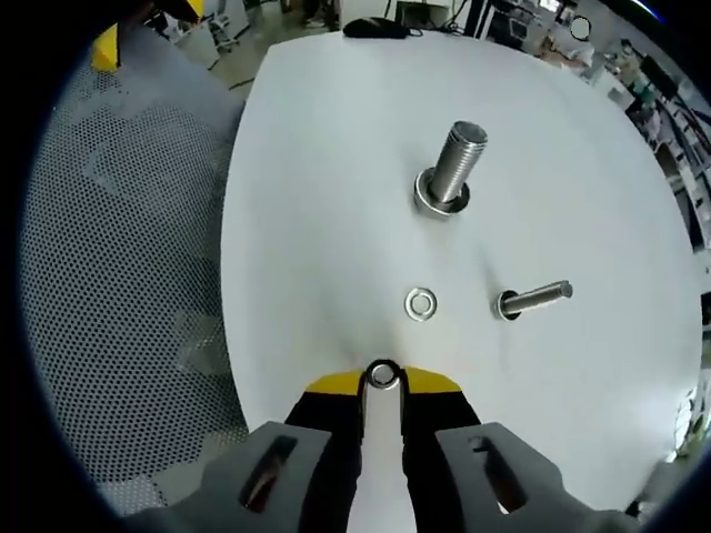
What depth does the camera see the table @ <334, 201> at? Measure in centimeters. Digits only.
15.8
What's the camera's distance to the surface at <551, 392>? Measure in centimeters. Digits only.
12.2
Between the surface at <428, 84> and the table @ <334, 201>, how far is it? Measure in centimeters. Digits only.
19.7
